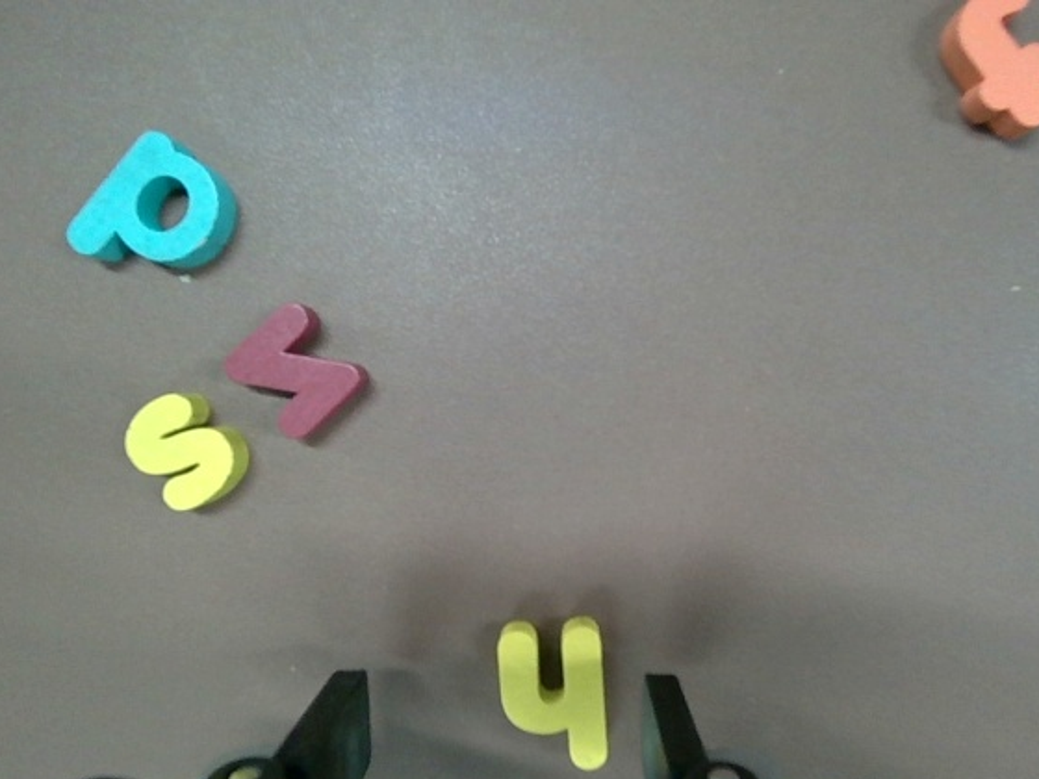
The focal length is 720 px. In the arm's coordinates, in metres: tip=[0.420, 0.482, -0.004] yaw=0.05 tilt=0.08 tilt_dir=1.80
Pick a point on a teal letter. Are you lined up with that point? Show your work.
Teal letter: at (149, 201)
Where the gripper would land: (510, 709)
Error right in the picture ≈ -0.076 m
Error up in the picture ≈ 0.115 m
Picture right, in the arm's axes = (cos(yaw), sin(yaw)) = (cos(0.05), sin(0.05)) = (0.999, 0.050)
Picture up, in the arm's axes = (-sin(yaw), cos(yaw)) = (-0.050, 0.999)
Move = error right * picture right + error up * picture up = -0.076 * (0.999, 0.050) + 0.115 * (-0.050, 0.999) = (-0.082, 0.111) m
Target = tip + move = (0.420, 0.482) + (-0.082, 0.111) = (0.338, 0.593) m
Distance to move = sqrt((-0.082)^2 + 0.111^2) = 0.138 m
Lined up (within 0.02 m)? 0.138 >= 0.02, so no
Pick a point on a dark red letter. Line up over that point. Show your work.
Dark red letter: at (295, 370)
Where the gripper would land: (510, 709)
Error right in the picture ≈ -0.044 m
Error up in the picture ≈ 0.077 m
Picture right, in the arm's axes = (cos(yaw), sin(yaw)) = (cos(0.05), sin(0.05)) = (0.999, 0.050)
Picture up, in the arm's axes = (-sin(yaw), cos(yaw)) = (-0.050, 0.999)
Move = error right * picture right + error up * picture up = -0.044 * (0.999, 0.050) + 0.077 * (-0.050, 0.999) = (-0.048, 0.075) m
Target = tip + move = (0.420, 0.482) + (-0.048, 0.075) = (0.372, 0.557) m
Distance to move = sqrt((-0.048)^2 + 0.075^2) = 0.089 m
Lined up already (within 0.02 m)? 0.089 >= 0.02, so no
